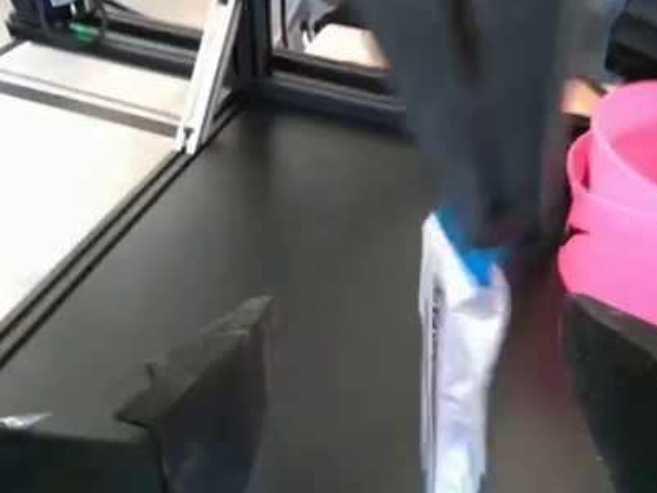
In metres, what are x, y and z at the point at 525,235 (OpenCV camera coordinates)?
(0.026, -0.002, 0.067)

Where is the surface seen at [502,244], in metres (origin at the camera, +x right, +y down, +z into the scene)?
(0.023, 0.000, 0.069)

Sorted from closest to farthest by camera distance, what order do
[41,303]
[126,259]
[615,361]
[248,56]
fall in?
[615,361]
[41,303]
[126,259]
[248,56]

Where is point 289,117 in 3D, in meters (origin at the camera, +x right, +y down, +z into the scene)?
(-0.036, -0.122, 0.504)

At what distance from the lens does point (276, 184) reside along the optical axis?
433 mm

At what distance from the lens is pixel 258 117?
50.1 cm

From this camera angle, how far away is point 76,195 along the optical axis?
0.415 meters

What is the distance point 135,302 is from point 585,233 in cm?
28.7

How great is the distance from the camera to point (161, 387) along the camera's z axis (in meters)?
0.070

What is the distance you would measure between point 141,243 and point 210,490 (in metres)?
0.328

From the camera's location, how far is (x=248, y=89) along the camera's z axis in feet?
1.708

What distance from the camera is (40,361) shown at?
31.3 centimetres

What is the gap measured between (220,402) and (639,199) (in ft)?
0.878

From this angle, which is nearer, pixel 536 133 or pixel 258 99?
pixel 536 133

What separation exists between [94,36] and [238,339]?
0.589m

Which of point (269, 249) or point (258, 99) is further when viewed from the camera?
point (258, 99)

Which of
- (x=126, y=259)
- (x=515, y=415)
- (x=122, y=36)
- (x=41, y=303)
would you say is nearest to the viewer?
(x=515, y=415)

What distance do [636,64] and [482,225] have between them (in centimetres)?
40.0

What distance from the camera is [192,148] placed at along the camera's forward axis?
1.494ft

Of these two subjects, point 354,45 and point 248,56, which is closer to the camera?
point 248,56

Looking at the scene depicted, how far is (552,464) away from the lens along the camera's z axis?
276 millimetres

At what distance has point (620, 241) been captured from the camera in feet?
0.971

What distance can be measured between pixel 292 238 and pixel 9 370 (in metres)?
0.188
